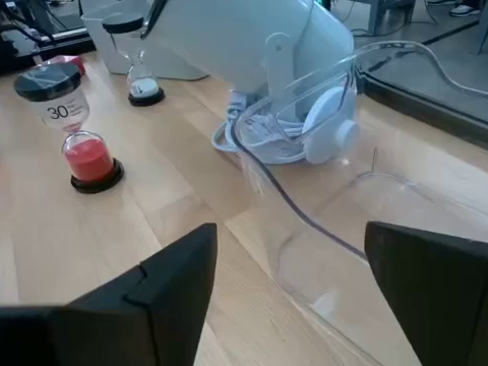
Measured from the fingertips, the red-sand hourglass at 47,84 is 22.7 cm away.
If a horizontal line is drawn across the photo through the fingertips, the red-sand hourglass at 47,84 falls above it.
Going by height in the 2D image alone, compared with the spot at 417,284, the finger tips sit higher.
